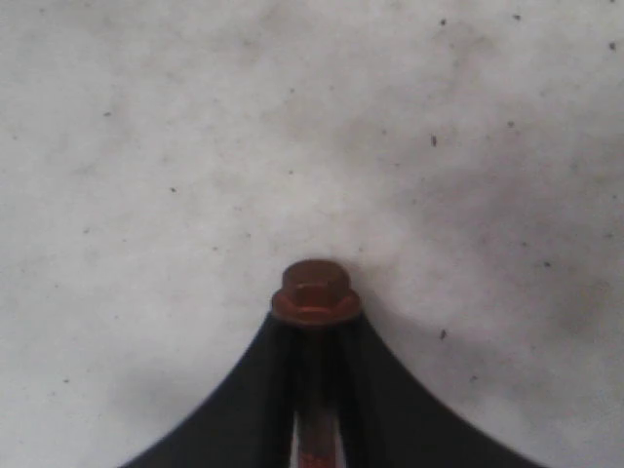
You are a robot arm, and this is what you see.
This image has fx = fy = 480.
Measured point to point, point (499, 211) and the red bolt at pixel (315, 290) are 4.2 centimeters apart.
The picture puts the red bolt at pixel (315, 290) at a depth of 10.2 centimeters.
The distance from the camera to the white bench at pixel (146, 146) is 10.6 centimeters.
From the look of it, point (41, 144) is 10.8 centimeters from the camera.
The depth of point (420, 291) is 10.6 centimeters.
